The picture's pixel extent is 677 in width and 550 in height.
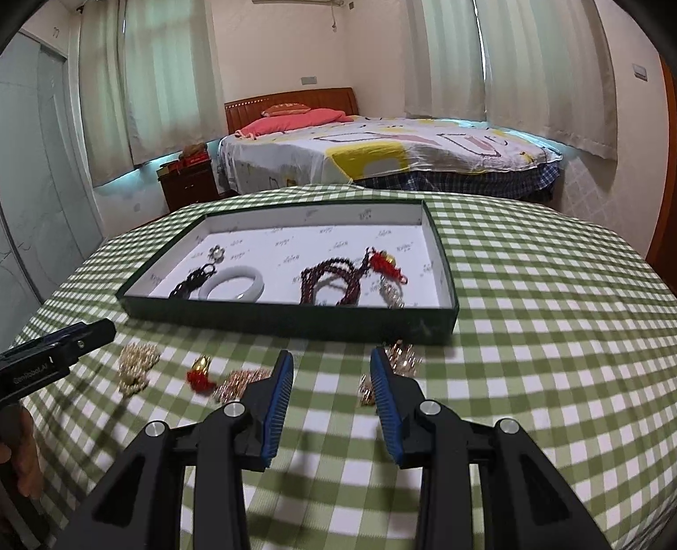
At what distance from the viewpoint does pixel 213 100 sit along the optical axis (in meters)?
1.848

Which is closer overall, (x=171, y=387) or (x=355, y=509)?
(x=355, y=509)

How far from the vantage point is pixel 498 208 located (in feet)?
1.266

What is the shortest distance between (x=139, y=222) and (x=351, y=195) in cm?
254.0

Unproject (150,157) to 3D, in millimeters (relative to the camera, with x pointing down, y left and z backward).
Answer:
(-1060, 1616, -1779)

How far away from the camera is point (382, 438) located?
5.16 inches

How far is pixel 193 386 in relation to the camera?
0.164 metres

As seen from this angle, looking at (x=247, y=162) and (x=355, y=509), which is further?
(x=247, y=162)

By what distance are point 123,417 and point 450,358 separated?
9.98 inches

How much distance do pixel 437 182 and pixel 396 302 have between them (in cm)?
63.9

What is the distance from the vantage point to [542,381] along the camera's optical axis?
13.9cm

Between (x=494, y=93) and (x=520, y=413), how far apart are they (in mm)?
1876

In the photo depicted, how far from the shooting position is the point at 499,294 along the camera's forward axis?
0.222m

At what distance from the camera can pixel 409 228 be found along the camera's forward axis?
0.338 meters

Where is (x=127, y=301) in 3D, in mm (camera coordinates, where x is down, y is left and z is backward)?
(25, 221, -221)

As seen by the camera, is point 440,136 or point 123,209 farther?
point 123,209

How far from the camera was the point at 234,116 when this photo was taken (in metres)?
2.067

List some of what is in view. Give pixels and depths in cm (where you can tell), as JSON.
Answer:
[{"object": "rose-gold sparkly bracelet", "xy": [240, 382]}, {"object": "gold bell", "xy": [201, 373], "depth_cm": 16.4}, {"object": "red tassel", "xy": [385, 266], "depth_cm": 25.4}]
